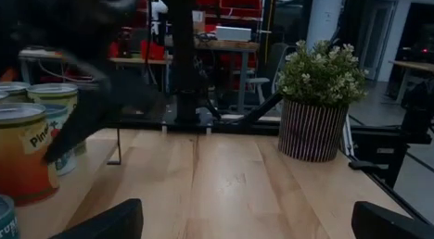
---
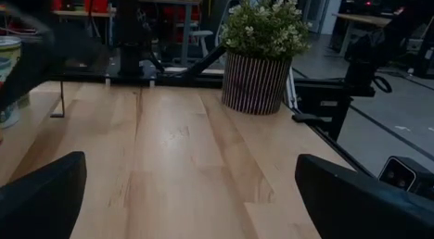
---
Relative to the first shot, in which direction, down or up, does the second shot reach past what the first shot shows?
Down
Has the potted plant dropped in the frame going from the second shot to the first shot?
Yes
